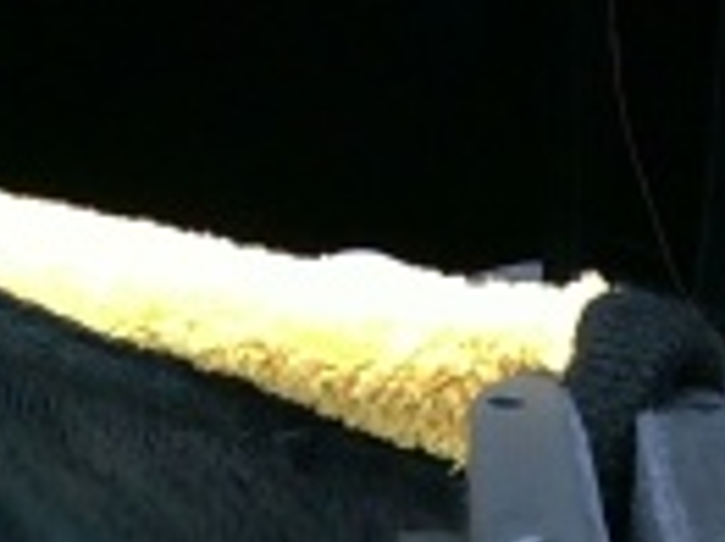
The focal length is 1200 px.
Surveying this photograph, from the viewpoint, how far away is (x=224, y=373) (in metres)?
0.134

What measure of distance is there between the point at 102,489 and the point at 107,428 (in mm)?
14

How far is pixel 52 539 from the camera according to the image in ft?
0.605

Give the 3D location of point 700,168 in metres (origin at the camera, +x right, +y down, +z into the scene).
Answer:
(0.515, -0.155, 1.810)

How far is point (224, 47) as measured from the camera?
4.676 feet

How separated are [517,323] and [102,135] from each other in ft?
4.271

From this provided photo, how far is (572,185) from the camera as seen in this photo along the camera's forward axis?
1.717m

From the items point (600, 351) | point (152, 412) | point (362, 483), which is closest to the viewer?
point (600, 351)

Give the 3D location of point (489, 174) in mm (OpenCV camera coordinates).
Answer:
(185, -136, 1731)

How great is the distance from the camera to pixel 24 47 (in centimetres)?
128.9

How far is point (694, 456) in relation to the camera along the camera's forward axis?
0.282ft

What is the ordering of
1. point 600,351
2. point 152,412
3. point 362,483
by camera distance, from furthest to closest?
1. point 152,412
2. point 362,483
3. point 600,351

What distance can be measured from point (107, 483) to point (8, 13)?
118.0cm

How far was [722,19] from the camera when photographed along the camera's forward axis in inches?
66.40

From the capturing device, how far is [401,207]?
1653mm

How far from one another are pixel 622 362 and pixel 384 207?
1.542 m

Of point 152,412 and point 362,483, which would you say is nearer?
point 362,483

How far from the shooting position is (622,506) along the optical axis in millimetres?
93

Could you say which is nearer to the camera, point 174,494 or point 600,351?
point 600,351

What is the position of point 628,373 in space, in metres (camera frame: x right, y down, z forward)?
(0.022, 0.008, 0.096)

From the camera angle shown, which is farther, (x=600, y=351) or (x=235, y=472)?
(x=235, y=472)

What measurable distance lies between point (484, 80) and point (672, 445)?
1616 millimetres
